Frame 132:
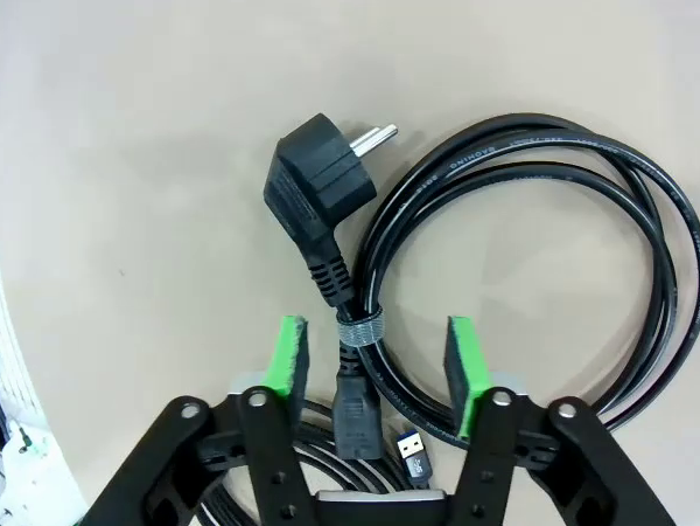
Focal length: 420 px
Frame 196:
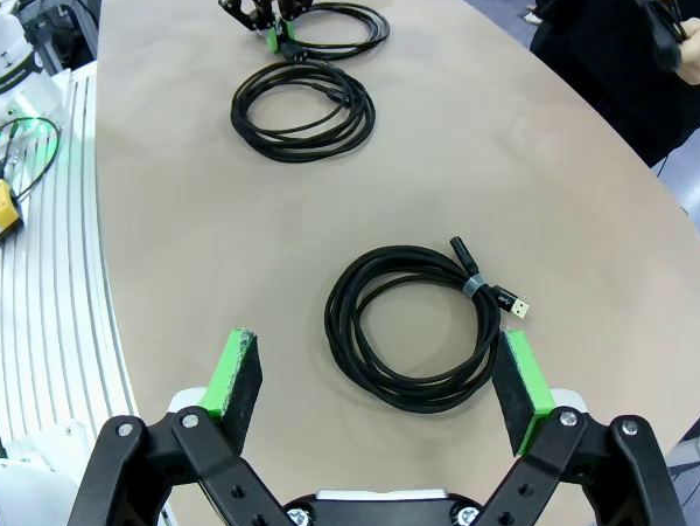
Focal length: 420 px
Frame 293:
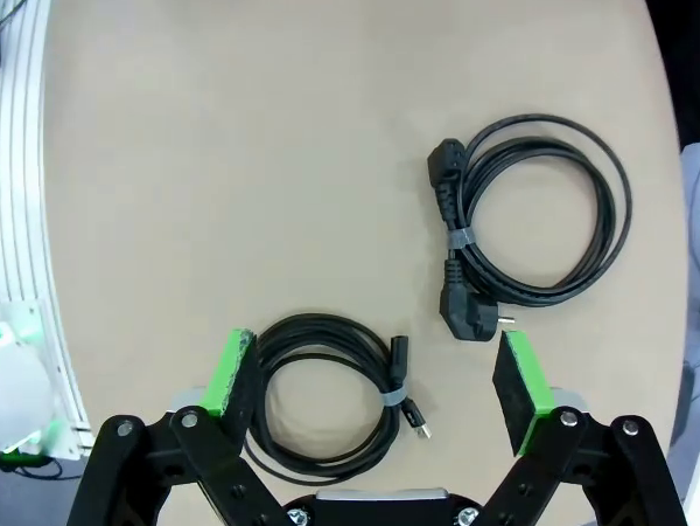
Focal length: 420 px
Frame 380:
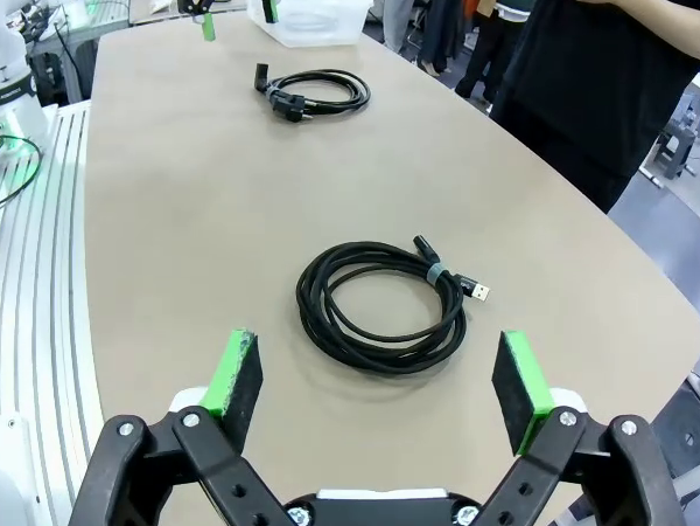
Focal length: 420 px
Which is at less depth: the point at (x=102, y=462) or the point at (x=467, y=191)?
The point at (x=102, y=462)

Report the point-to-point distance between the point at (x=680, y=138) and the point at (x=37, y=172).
3.830 m

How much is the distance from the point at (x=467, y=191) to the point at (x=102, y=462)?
0.466 m

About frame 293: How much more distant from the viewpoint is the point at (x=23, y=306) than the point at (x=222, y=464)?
0.373 m

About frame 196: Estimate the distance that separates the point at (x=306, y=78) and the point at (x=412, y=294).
0.304 m

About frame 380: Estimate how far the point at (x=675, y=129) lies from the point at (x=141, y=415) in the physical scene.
3.732 m

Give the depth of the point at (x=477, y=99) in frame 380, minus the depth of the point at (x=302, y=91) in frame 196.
2.430 m

